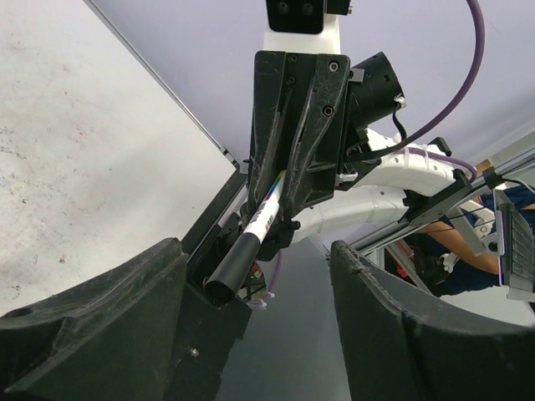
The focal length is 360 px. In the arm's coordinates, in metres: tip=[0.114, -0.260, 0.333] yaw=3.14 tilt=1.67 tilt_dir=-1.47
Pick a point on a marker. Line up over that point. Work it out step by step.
Marker: pixel (223, 284)
Where the gripper would land: (248, 250)
Gap right in the image ≈ -0.011 m
Gap up in the image ≈ -0.023 m
Image right, in the arm's axes = (cos(yaw), sin(yaw)) = (cos(3.14), sin(3.14)) = (-1.000, 0.002)
Image up, in the arm's axes = (-sin(yaw), cos(yaw)) = (-0.002, -1.000)
Move = gap right * image right + gap up * image up = -0.011 * (-1.000, 0.002) + (-0.023) * (-0.002, -1.000) = (0.011, 0.023) m
Goal = tip + move = (0.114, -0.260) + (0.011, 0.023) = (0.125, -0.237) m
Distance to move = sqrt(0.011^2 + 0.023^2) = 0.025 m
Lined up already (within 0.02 m)? 0.025 >= 0.02, so no
